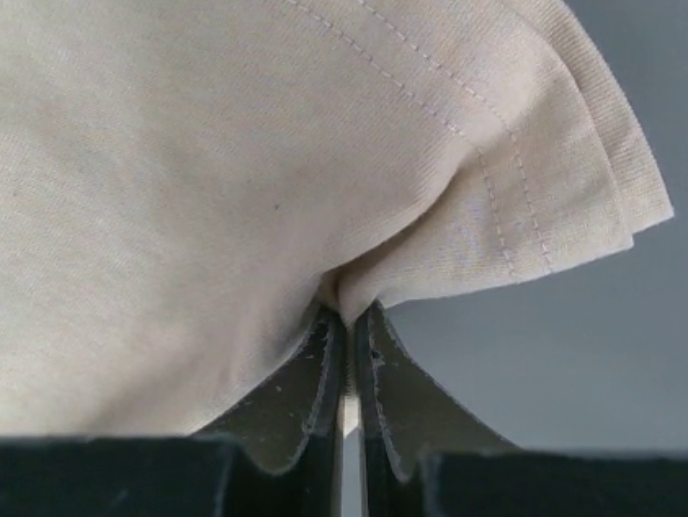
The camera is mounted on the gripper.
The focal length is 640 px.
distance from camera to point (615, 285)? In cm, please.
Roughly 14.4 cm.

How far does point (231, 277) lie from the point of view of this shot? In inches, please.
Roughly 5.4 in.

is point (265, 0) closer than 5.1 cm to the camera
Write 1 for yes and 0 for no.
0

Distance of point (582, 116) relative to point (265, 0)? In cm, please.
Roughly 6.0 cm.

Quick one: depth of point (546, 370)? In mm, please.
Roughly 159 mm.

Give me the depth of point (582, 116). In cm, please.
Roughly 11.4 cm.

